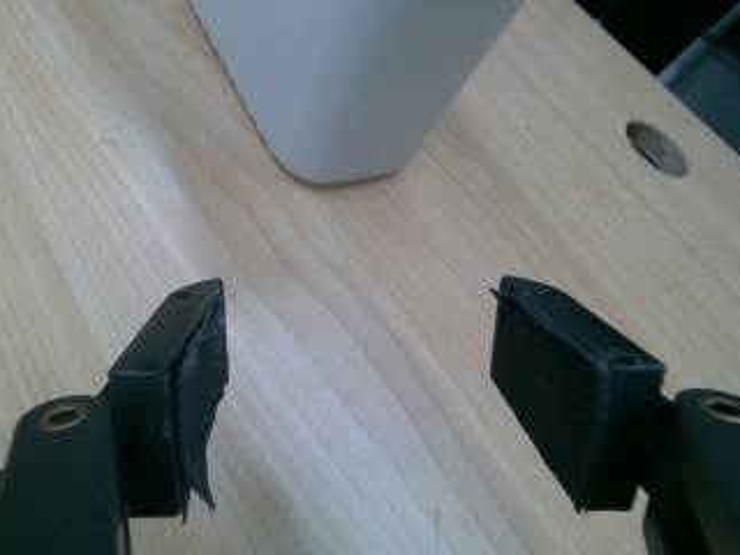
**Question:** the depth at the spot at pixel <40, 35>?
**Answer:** 18.9 cm.

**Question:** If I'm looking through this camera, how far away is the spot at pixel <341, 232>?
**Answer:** 20.1 cm.

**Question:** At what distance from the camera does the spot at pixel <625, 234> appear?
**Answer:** 28.0 cm.

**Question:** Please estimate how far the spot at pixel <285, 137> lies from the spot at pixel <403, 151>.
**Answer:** 5.2 cm.

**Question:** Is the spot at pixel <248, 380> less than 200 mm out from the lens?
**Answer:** Yep.

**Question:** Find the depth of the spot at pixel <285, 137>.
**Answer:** 19.3 cm.

